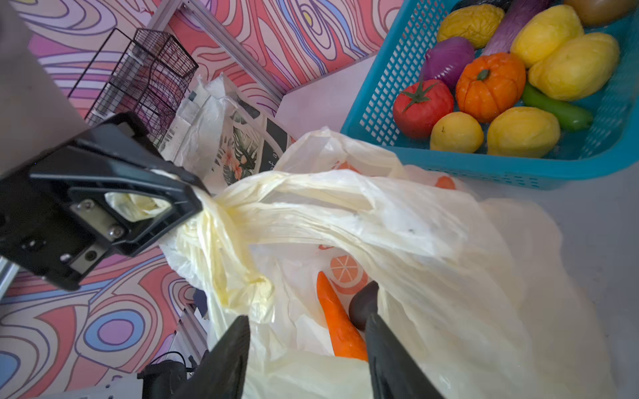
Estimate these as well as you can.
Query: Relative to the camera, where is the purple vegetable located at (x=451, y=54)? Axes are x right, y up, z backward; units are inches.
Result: (8.0, 7.5, -12.3)
